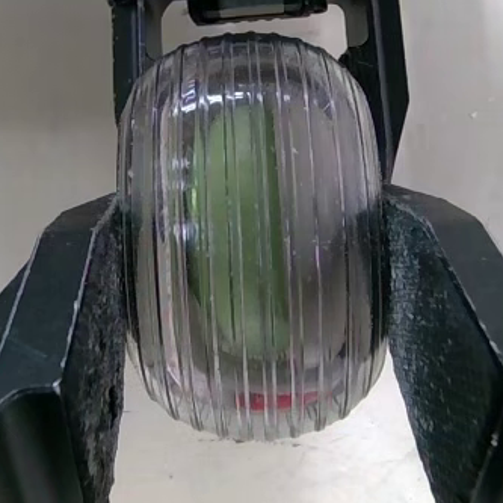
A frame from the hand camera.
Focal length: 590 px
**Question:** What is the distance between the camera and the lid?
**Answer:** About 8.2 cm

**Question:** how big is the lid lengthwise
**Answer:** About 6.3 cm

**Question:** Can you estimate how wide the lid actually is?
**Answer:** About 3.8 cm

